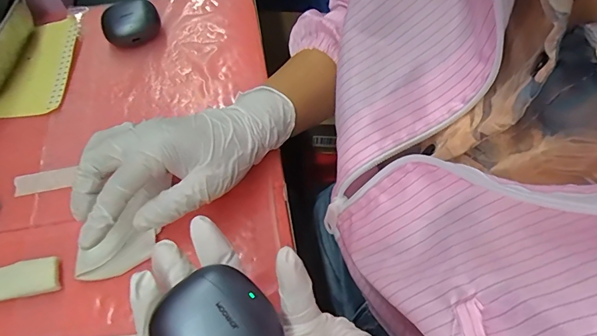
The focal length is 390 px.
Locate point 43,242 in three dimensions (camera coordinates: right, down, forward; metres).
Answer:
(-0.195, 0.057, 0.300)

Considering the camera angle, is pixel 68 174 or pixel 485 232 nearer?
pixel 485 232

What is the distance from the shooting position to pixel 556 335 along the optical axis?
12.9 centimetres

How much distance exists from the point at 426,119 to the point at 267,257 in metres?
0.157

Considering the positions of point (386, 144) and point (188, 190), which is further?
point (188, 190)

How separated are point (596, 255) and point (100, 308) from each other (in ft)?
0.941

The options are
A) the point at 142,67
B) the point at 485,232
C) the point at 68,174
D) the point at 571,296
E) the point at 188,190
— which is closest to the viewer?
the point at 571,296

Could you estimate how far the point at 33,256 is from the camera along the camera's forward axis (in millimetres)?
292

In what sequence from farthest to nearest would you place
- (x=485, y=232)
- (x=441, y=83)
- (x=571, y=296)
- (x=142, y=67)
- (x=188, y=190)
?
(x=142, y=67)
(x=188, y=190)
(x=441, y=83)
(x=485, y=232)
(x=571, y=296)

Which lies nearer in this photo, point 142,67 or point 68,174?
point 68,174

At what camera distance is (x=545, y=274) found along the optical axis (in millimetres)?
140

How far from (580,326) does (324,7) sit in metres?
1.541

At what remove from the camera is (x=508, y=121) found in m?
0.180

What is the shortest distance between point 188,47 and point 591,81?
13.69 inches

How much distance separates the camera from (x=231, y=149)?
0.275m

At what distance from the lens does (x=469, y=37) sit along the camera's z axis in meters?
0.208

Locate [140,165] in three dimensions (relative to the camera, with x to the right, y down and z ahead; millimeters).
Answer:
(-103, -2, 253)

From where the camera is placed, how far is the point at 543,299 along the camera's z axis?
136mm

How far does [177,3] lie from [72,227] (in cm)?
27.5

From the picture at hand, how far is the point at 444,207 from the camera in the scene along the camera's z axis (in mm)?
186

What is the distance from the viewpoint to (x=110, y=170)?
0.270 m

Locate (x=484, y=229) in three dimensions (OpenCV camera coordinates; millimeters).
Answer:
(80, 26, 171)

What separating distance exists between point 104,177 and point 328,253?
252 mm
